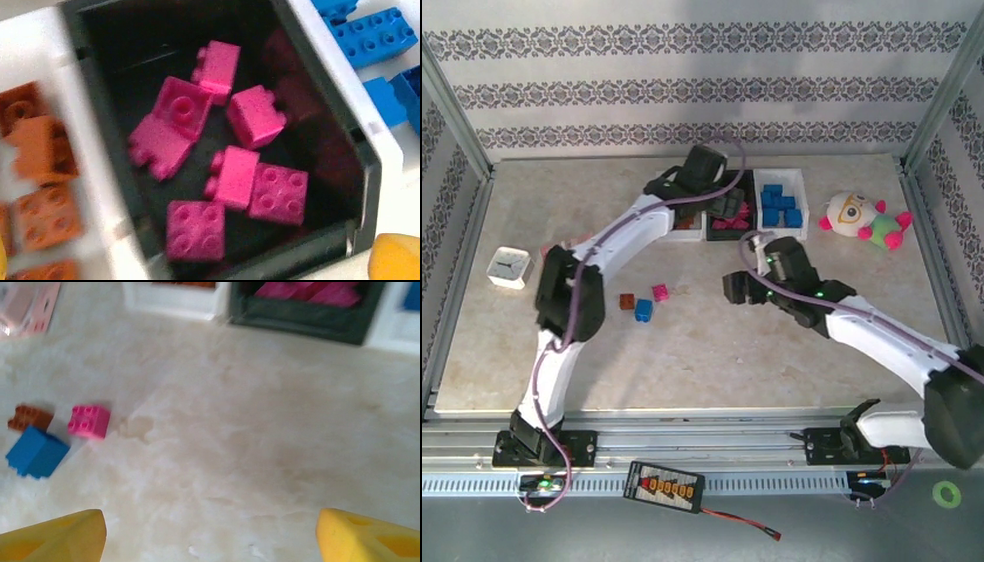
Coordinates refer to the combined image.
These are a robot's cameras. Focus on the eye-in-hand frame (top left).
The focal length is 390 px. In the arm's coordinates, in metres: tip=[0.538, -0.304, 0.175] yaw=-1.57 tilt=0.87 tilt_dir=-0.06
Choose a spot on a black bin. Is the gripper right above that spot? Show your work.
Black bin: at (160, 6)
Spot straight below the gripper: (173, 262)
Gap right in the picture ≈ -0.009 m
Gap up in the picture ≈ 0.141 m
Picture right, in the arm's axes = (cos(yaw), sin(yaw)) = (cos(-1.57), sin(-1.57)) = (0.001, -1.000)
Picture up, in the arm's axes = (-sin(yaw), cos(yaw)) = (1.000, 0.001)
Move = gap right × picture right + gap up × picture up = -0.009 × (0.001, -1.000) + 0.141 × (1.000, 0.001) = (0.141, 0.009) m
Target = tip + move = (0.538, -0.304) + (0.141, 0.009) = (0.679, -0.295) m
Distance to move = √(0.141² + 0.009²) = 0.141 m
Lined up (within 0.02 m)? 0.141 ≥ 0.02, so no
